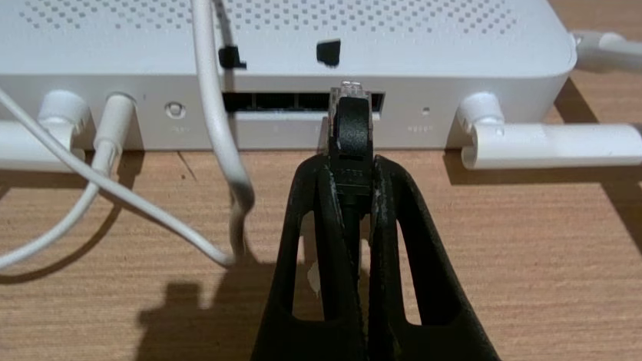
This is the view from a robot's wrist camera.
What is the distance between the camera and the router at pixel 276,2?
1. 0.057 m
2. 0.119 m
3. 0.082 m
4. 0.172 m
4
What's the distance from my viewpoint to pixel 521,329?
1. 0.140 m
2. 0.046 m
3. 0.080 m
4. 0.026 m
1
As seen in the photo, which lies farther from the camera: pixel 286,99 or pixel 541,319?
1. pixel 286,99
2. pixel 541,319
1
Looking at this photo, what's the depth of pixel 542,299?
1. 0.146 m
2. 0.069 m
1
Depth to pixel 220,241, please.
1. 0.308 m
2. 0.151 m
3. 0.629 m
2
